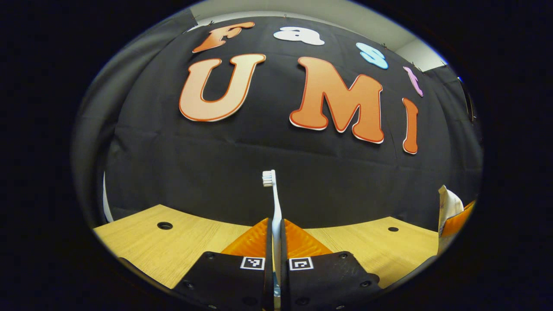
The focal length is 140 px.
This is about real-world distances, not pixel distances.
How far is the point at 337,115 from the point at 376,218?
591 mm

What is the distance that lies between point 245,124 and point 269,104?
104 millimetres

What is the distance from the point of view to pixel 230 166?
411 millimetres

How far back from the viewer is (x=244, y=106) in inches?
15.48

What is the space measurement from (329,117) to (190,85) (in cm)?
51.9

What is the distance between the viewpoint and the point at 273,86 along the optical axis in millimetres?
394

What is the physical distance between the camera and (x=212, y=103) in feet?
1.259

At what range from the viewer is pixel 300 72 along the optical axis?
39.6 cm

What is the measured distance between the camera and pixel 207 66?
370 mm

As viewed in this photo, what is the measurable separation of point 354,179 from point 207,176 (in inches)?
20.35

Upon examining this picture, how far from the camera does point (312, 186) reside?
1.432 feet

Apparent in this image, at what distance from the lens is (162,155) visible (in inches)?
15.30

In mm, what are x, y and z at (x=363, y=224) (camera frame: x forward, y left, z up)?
(479, -407, -354)

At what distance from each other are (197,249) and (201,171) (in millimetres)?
281

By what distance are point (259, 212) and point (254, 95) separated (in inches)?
17.29

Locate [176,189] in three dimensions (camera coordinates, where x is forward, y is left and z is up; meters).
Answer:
(0.408, 0.375, -0.135)

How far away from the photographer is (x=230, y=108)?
0.390 metres

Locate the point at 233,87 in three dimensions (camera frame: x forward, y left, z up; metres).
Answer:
(0.384, 0.137, 0.261)
